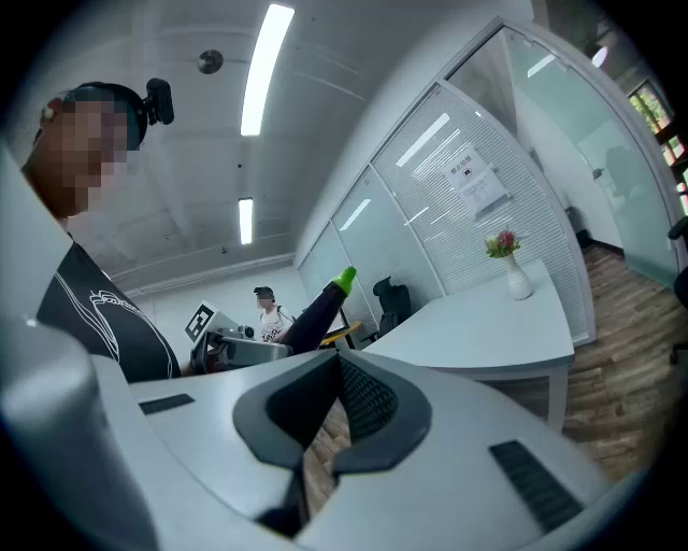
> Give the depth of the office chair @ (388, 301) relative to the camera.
approx. 1.87 m
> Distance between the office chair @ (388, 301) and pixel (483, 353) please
approx. 1.48 m
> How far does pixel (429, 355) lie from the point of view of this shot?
approx. 0.58 m
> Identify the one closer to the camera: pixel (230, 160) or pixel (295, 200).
pixel (230, 160)
